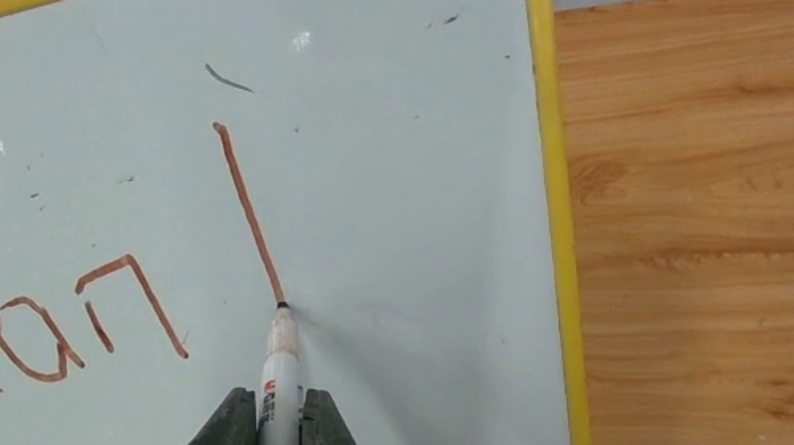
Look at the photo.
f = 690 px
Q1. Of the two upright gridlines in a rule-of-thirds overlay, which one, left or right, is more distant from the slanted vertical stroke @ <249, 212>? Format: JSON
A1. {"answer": "right"}

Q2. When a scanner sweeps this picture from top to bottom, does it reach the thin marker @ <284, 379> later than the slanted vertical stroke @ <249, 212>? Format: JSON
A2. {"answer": "yes"}

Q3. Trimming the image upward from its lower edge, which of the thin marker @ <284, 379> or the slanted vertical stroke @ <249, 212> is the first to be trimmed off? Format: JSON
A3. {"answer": "the thin marker"}

